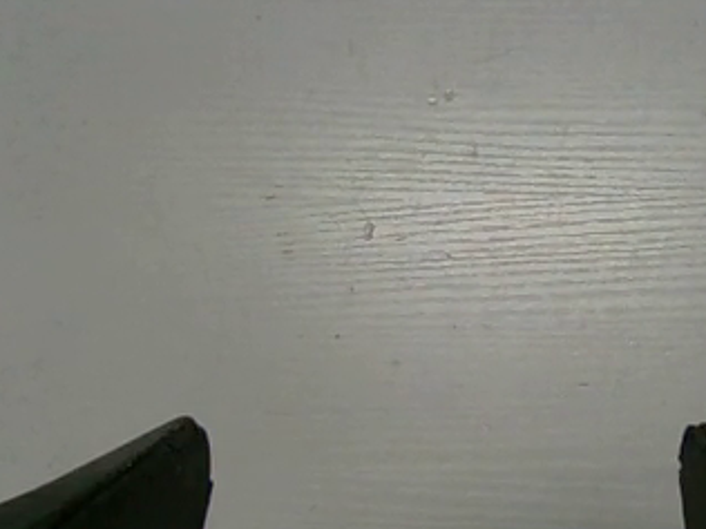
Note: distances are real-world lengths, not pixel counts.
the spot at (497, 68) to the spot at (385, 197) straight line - 6.0 centimeters
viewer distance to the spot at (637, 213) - 29.1 centimeters
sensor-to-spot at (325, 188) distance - 32.5 centimeters
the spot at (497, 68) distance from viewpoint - 31.2 centimeters
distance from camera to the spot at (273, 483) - 31.7 centimeters
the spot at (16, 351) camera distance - 35.2 centimeters
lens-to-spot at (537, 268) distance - 29.9 centimeters
